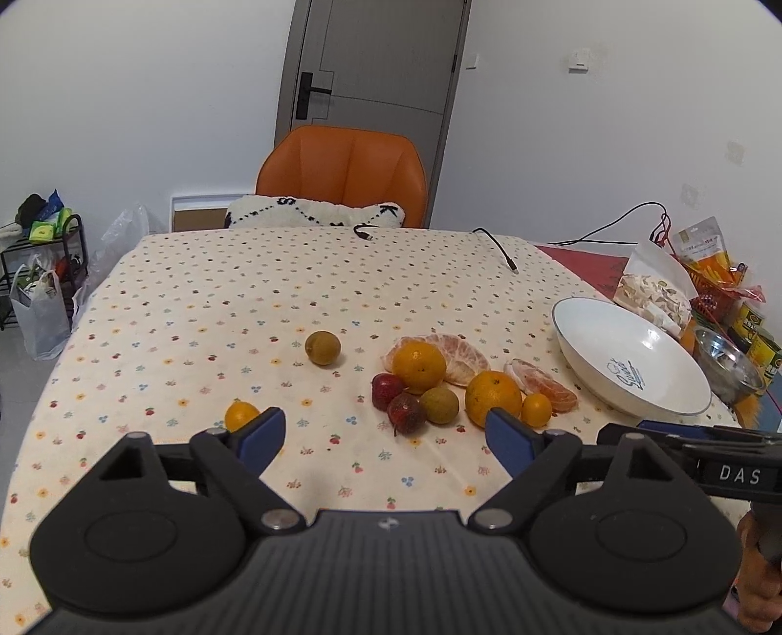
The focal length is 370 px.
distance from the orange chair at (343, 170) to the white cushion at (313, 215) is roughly twenty centimetres
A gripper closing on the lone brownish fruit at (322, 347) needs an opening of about three centimetres.
